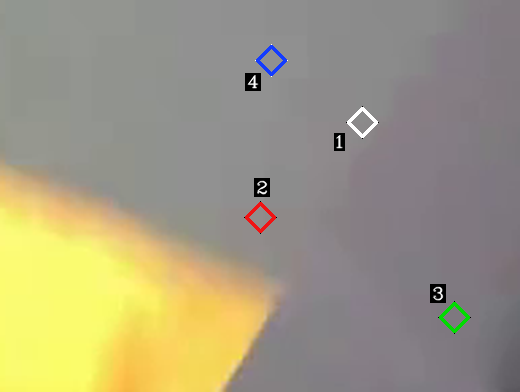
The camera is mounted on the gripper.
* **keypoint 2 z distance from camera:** 123 millimeters
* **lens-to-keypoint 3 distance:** 107 millimeters
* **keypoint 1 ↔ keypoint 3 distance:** 28 millimeters
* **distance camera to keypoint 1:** 116 millimeters
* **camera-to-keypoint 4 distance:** 125 millimeters
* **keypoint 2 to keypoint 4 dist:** 21 millimeters
